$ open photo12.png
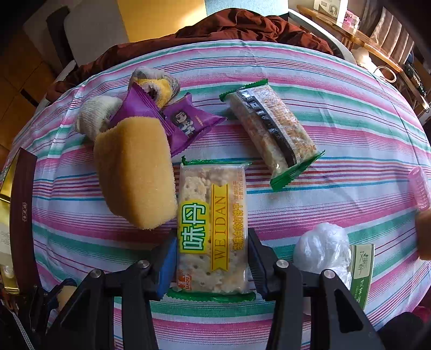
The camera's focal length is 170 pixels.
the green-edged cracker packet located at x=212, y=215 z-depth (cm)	10.7
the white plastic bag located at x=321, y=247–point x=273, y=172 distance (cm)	6.8
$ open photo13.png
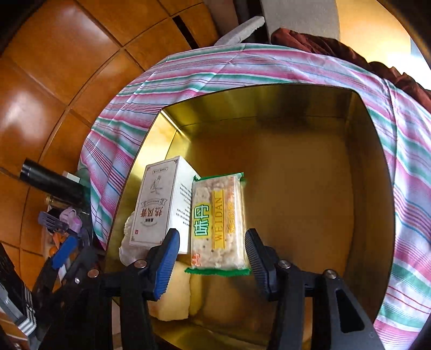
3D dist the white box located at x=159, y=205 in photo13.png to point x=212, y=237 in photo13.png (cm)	5.9
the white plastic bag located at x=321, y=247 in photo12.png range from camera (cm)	8.7
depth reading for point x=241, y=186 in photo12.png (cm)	11.4
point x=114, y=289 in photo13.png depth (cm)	6.0
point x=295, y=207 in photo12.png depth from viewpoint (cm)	12.4
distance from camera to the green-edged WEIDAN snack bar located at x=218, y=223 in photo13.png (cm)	15.2
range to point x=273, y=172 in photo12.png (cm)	12.5
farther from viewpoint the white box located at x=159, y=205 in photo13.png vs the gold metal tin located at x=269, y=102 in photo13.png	gold metal tin
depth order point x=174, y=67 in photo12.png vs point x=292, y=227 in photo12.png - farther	point x=174, y=67 in photo12.png
